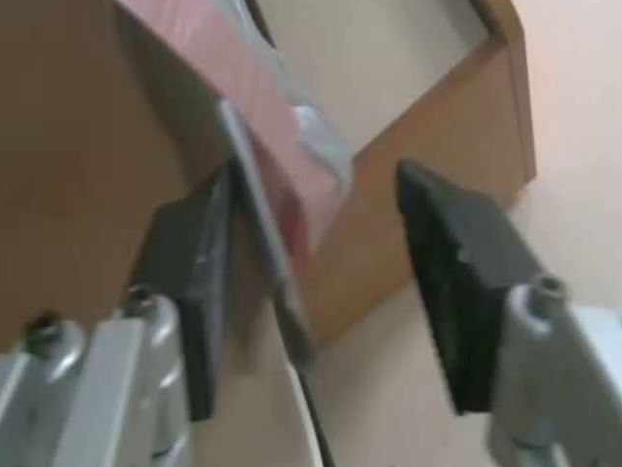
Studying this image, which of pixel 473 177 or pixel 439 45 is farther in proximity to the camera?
pixel 473 177

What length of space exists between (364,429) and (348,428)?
2.4 cm

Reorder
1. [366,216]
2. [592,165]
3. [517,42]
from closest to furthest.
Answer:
[517,42], [366,216], [592,165]

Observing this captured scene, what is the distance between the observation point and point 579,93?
0.620 metres

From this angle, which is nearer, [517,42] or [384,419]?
[517,42]

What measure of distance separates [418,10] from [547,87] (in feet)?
1.128

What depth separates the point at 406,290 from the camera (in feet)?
2.240

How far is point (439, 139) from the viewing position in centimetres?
40.4

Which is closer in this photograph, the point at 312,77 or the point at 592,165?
the point at 312,77

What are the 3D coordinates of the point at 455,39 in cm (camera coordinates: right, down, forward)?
(11.0, -11.1, 36.2)

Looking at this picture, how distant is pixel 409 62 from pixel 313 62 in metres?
0.085

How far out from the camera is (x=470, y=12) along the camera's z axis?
360mm

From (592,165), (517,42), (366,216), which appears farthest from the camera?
(592,165)

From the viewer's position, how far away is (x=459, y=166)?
1.530ft

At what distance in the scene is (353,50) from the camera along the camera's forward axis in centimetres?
39.7

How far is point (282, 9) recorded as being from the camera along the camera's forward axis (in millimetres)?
433

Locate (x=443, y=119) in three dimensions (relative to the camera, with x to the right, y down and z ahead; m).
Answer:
(0.105, -0.069, 0.382)

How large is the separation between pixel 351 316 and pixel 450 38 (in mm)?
375

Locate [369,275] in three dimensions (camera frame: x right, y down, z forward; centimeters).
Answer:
(6.9, 3.7, 58.6)

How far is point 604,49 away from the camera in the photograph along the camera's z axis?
0.614m

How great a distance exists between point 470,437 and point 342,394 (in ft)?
0.583

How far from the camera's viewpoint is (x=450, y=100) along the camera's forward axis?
1.207 ft

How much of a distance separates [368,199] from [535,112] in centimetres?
33.8
